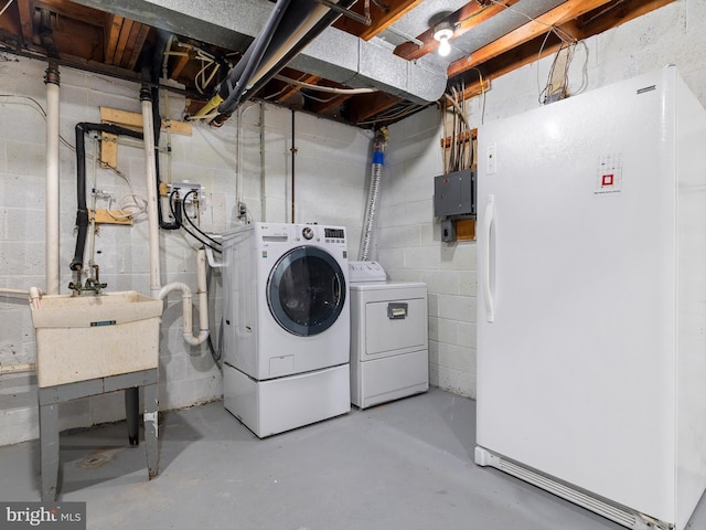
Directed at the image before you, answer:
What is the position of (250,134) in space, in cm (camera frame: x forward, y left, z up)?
(312, 84, 108)

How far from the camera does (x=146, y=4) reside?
170 centimetres

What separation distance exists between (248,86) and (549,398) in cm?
214

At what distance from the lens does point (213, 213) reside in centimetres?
292

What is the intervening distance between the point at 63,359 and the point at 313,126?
103 inches

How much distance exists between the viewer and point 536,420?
1723 millimetres

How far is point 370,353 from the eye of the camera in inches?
109

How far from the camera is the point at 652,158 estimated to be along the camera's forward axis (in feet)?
4.57

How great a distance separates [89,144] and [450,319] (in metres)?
2.88

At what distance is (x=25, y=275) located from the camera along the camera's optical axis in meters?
2.28

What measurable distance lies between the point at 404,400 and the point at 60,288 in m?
2.48

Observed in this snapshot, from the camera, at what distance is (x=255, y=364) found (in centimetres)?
234

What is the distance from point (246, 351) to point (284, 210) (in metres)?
1.30

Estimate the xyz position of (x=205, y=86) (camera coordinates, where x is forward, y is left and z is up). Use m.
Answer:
(2.84, 1.11, 1.34)

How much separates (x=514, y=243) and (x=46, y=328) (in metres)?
2.14

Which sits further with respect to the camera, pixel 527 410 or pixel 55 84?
pixel 55 84

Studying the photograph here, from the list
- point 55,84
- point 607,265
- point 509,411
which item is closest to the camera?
point 607,265

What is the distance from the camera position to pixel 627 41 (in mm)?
2197

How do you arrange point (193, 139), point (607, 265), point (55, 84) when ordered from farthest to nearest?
1. point (193, 139)
2. point (55, 84)
3. point (607, 265)

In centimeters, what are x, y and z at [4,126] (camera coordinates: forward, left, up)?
(223, 205, 82)

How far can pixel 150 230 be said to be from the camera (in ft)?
8.25

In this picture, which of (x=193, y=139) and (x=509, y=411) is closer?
(x=509, y=411)

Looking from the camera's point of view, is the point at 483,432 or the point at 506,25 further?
the point at 506,25
